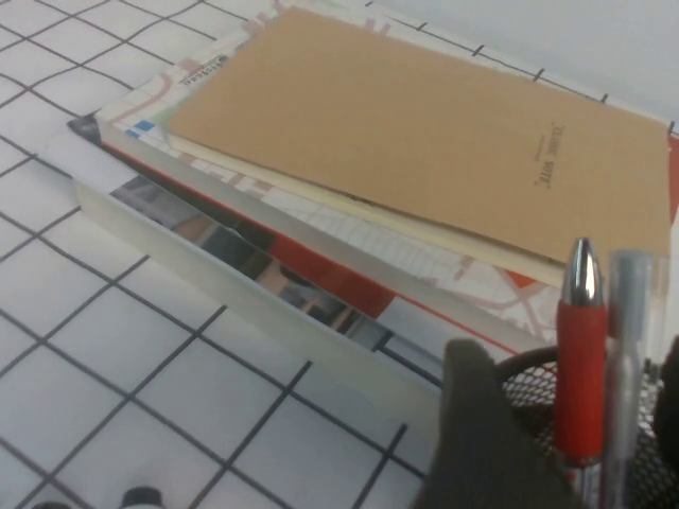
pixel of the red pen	[580, 361]
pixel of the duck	duck not found
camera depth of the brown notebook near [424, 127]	29 cm
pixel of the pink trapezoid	pink trapezoid not found
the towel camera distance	not in frame
